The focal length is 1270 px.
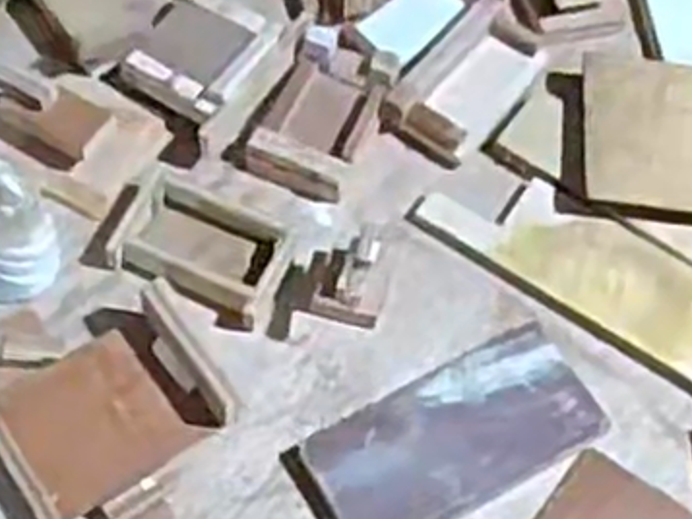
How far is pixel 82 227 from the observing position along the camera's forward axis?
0.92m

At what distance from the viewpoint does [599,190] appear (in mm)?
937

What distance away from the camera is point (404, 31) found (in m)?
1.00

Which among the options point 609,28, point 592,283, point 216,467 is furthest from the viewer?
point 609,28

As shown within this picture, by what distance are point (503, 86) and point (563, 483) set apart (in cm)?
31.1

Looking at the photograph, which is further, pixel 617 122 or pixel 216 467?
pixel 617 122

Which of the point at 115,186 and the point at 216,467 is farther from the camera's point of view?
the point at 115,186

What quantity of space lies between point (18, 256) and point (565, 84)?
0.43 meters

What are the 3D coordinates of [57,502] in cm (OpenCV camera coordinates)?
(-18.5, 15.6, 80.5)

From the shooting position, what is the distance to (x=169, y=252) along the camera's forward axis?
2.997ft

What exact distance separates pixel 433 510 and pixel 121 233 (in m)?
0.29

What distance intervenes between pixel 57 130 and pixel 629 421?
1.506 ft

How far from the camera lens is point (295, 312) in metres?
0.90

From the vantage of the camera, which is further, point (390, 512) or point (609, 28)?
point (609, 28)

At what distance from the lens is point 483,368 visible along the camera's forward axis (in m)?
0.87

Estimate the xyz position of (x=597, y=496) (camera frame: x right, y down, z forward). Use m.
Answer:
(0.167, 0.158, 0.857)

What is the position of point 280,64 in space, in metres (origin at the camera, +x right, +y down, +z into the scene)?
(-0.050, -0.148, 0.965)

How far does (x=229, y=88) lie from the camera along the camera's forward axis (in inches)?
37.08

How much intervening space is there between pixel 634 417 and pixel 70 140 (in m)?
0.45

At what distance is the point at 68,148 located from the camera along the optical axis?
3.061 ft

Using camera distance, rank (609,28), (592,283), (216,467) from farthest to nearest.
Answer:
(609,28), (592,283), (216,467)

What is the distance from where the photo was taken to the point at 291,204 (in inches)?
37.03

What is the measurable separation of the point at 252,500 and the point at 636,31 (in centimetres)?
49.8
